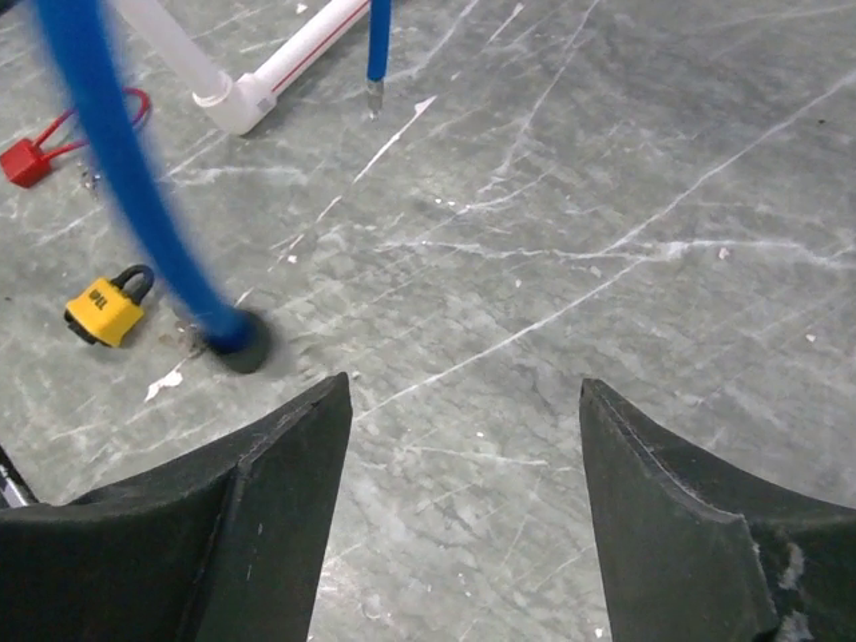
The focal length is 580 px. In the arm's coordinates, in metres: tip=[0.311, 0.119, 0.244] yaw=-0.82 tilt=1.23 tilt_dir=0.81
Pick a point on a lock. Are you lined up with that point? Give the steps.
Lock: pixel (102, 313)
Spot straight below the gripper: (543, 476)
Error right in the image ≈ -0.324 m
Error up in the image ≈ 0.119 m
Image right, in the arm's axes = (cos(yaw), sin(yaw)) = (cos(-0.82), sin(-0.82)) = (0.682, -0.731)
Image up, in the arm's axes = (-sin(yaw), cos(yaw)) = (0.731, 0.682)
Move = error right × image right + error up × image up = -0.324 × (0.682, -0.731) + 0.119 × (0.731, 0.682) = (-0.134, 0.318) m
Goal = tip + move = (0.311, 0.119) + (-0.134, 0.318) = (0.177, 0.437) m
Length of the move = √((-0.134)² + 0.318²) = 0.345 m
Lined up (within 0.02 m)? 0.345 ≥ 0.02, so no
